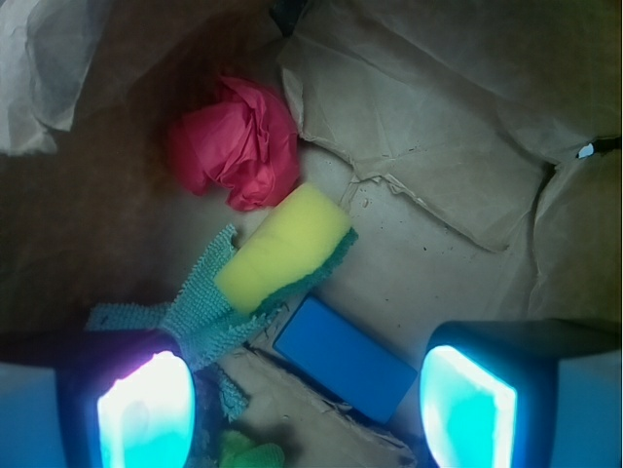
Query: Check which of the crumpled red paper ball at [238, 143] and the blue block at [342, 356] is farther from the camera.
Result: Farther: the blue block
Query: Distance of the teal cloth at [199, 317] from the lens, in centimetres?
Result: It's roughly 13.4 cm from the lens.
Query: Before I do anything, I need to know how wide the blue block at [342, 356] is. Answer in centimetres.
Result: About 2.9 cm.
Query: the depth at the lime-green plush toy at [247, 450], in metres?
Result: It's 0.132 m away.
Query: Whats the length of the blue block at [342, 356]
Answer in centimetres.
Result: About 6.1 cm.
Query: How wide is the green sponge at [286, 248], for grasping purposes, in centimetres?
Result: Something like 2.8 cm.
